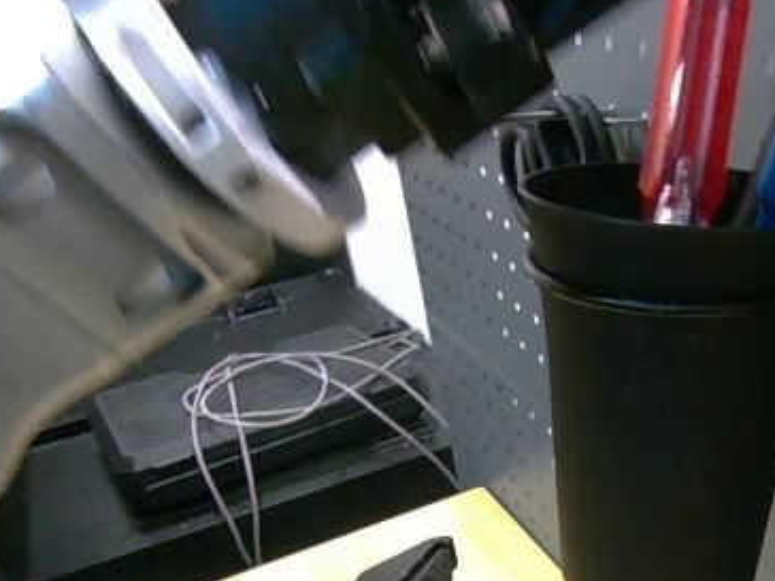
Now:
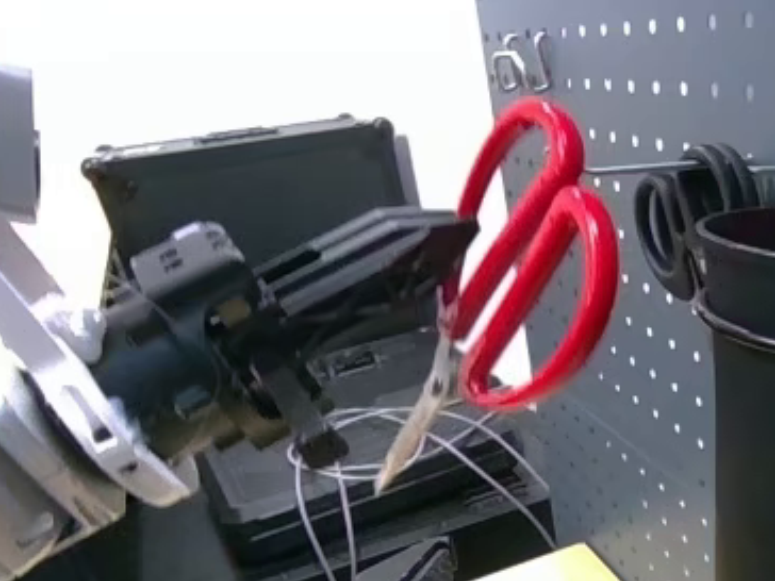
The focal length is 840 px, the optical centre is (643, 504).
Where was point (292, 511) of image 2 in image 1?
[189, 459]
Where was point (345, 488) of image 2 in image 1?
[245, 435]
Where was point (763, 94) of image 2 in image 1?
[620, 46]
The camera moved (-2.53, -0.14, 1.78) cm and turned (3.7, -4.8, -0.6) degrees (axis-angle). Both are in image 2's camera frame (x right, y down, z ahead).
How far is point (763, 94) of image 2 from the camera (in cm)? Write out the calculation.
In image 1: (620, 46)
Lens distortion: small
Corrected for the turn = (620, 46) rotated by (-3.7, 4.8, 0.6) degrees = (694, 114)
Disparity in x = 694 - 763 = -69 px
Pixels from centre = 694 - 643 = 51 px
Depth = (focal length * move right - pixels from centre * move ahead) / disparity = (840 * (-2.53) - 51 * 1.78) / (-69) = (-2125.2 - 90.78) / (-69) = -2215.98 / (-69) = 32.1 cm
